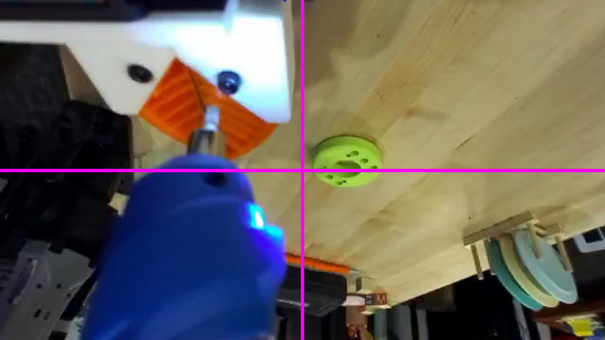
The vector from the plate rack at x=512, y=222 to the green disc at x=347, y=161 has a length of 29.7cm.
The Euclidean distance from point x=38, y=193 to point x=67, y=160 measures 4.6cm.
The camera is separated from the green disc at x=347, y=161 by 45.4cm.
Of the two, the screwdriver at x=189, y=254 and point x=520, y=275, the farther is point x=520, y=275.
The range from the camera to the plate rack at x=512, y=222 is 53.8cm.
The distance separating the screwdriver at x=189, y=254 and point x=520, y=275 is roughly 55.8cm.
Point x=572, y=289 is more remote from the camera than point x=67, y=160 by 9.7cm.
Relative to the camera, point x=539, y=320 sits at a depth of 137.2cm.
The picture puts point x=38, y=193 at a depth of 35.8cm.
